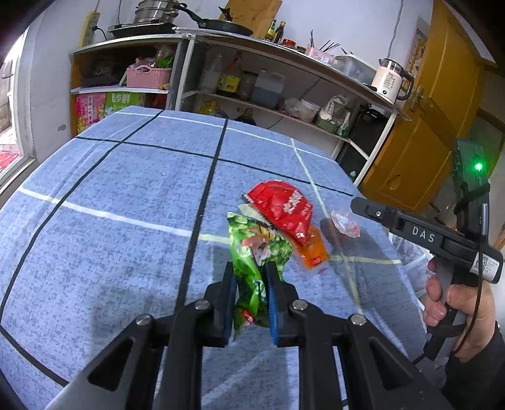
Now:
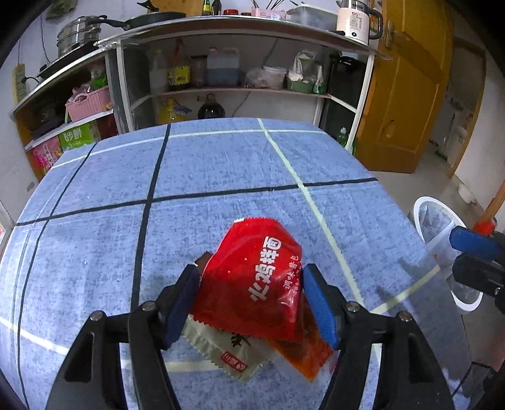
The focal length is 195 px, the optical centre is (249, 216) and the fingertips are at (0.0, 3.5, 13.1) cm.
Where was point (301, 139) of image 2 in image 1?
[319, 161]
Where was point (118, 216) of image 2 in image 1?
[192, 158]
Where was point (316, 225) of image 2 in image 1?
[318, 205]
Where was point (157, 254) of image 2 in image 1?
[222, 184]
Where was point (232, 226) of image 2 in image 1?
[273, 181]
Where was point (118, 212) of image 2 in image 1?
[192, 156]
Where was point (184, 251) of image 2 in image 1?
[239, 188]
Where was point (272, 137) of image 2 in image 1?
[299, 153]
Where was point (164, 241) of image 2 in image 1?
[227, 180]
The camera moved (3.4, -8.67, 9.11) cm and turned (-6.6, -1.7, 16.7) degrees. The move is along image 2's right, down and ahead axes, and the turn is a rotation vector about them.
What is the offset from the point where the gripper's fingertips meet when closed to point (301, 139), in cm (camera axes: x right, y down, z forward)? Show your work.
Same point in image 1: (319, 161)
Lens distortion: too large to triangulate
Depth by eye ≈ 30.6 cm
Right of the camera ≈ 9.0 cm
Down from the camera ≈ -13.2 cm
Offset = (right, down, depth) - fingertips = (9.0, -13.2, 30.6) - (0.0, 3.5, 13.1) = (9.0, -16.7, 17.5) cm
Would the fingertips close on that exact spot? no
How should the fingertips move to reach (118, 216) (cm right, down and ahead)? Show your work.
Same point in image 1: (192, 158)
Lens distortion: significant, but it mostly cancels in the depth
With the camera's turn undone = (192, 158) rotated by (6.6, 1.7, -16.7) degrees = (178, 152)
Parallax in y = 152 - 216 = -64 px
Pixels from centre = 152 - 216 = -64 px
Depth = (focal length * move down - pixels from centre * move ahead) / parallax = (195 * (-8.67) - (-64) * 9.11) / (-64) = (-1690.65 - (-583.04)) / (-64) = -1107.61 / (-64) = 17.3 cm
Right of the camera ≈ -13.9 cm
Down from the camera ≈ 0.0 cm
Offset = (right, down, depth) - fingertips = (-13.9, 0.0, 17.3) - (0.0, 3.5, 13.1) = (-13.9, -3.5, 4.2) cm
Would the fingertips close on that exact spot? no
